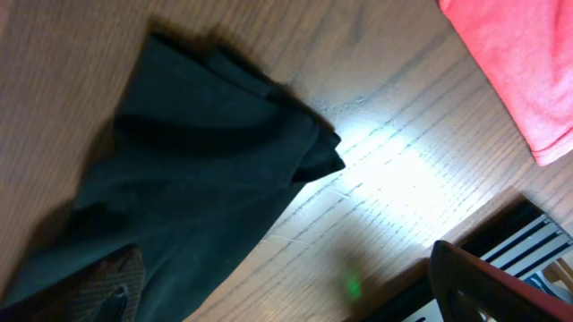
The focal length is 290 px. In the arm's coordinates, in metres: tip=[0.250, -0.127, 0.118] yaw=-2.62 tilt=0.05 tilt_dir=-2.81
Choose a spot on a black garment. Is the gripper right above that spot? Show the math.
Black garment: pixel (224, 147)
Going straight down, the gripper lands at: (276, 138)
Error right in the picture ≈ -0.037 m
Error up in the picture ≈ -0.008 m
Picture right, in the arm's axes = (cos(yaw), sin(yaw)) = (cos(-2.62), sin(-2.62)) = (-0.867, -0.498)
Picture up, in the arm's axes = (-sin(yaw), cos(yaw)) = (0.498, -0.867)
Move = error right × picture right + error up × picture up = -0.037 × (-0.867, -0.498) + (-0.008) × (0.498, -0.867) = (0.028, 0.025) m
New position = tip + move = (0.250, -0.127) + (0.028, 0.025) = (0.278, -0.102) m
Length of the move = √(0.028² + 0.025²) = 0.038 m
Lined up (within 0.02 m)? 0.038 ≥ 0.02, so no
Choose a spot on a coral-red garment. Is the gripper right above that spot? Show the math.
Coral-red garment: pixel (516, 31)
Going straight down, the gripper lands at: (276, 138)
Error right in the picture ≈ 0.154 m
Error up in the picture ≈ 0.069 m
Picture right, in the arm's axes = (cos(yaw), sin(yaw)) = (cos(-2.62), sin(-2.62)) = (-0.867, -0.498)
Picture up, in the arm's axes = (-sin(yaw), cos(yaw)) = (0.498, -0.867)
Move = error right × picture right + error up × picture up = 0.154 × (-0.867, -0.498) + 0.069 × (0.498, -0.867) = (-0.099, -0.137) m
New position = tip + move = (0.250, -0.127) + (-0.099, -0.137) = (0.151, -0.264) m
Length of the move = √((-0.099)² + (-0.137)²) = 0.169 m
Lined up (within 0.02 m)? 0.169 ≥ 0.02, so no
